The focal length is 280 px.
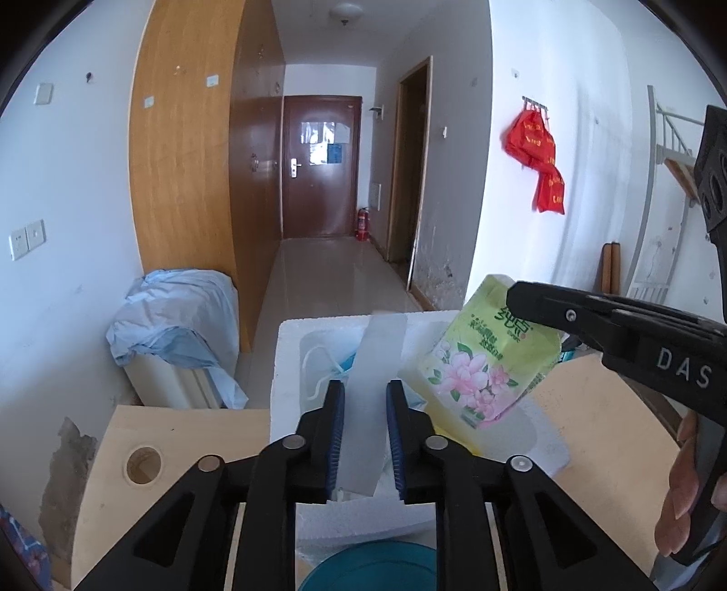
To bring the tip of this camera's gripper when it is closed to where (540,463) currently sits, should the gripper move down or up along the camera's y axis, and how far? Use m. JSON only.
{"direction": "down", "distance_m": 0.048}

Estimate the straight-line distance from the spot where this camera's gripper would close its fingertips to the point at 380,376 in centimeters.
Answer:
1.0

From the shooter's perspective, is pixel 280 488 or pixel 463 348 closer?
pixel 280 488

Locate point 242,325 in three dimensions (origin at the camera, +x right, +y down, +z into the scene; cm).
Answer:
(-69.3, 4.8, 148.0)

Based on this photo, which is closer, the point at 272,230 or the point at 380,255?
the point at 272,230

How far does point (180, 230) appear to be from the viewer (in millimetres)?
1143

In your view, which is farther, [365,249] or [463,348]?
[365,249]

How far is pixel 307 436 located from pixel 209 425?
0.307m

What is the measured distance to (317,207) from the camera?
11.643 feet

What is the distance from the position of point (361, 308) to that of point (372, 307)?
0.080 m

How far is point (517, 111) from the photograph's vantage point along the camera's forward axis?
3.336 feet

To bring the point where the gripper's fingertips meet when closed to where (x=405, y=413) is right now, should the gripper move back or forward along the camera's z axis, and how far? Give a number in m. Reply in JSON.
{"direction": "back", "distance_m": 0.034}

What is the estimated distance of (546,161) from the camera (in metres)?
1.072

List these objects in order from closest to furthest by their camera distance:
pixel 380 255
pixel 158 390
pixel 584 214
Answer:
pixel 158 390 < pixel 584 214 < pixel 380 255

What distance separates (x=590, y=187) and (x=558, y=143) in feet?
1.514

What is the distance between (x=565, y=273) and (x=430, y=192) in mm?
1165

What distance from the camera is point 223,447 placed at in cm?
28.2

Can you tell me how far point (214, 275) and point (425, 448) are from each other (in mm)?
1411

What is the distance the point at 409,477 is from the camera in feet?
0.223

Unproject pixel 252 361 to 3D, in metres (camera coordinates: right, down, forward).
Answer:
(-0.656, 0.259, 1.529)

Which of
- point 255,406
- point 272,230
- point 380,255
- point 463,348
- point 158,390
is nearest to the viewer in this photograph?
point 463,348

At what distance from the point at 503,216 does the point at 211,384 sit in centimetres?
169.1

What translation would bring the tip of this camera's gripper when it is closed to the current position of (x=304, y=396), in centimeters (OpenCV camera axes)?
(-4.0, 1.8, 4.8)

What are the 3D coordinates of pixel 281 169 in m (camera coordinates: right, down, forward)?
(-1.099, -1.926, 3.174)

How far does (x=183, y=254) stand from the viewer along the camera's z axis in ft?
3.963

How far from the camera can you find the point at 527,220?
54.00 inches

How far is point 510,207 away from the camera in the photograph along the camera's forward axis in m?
1.314
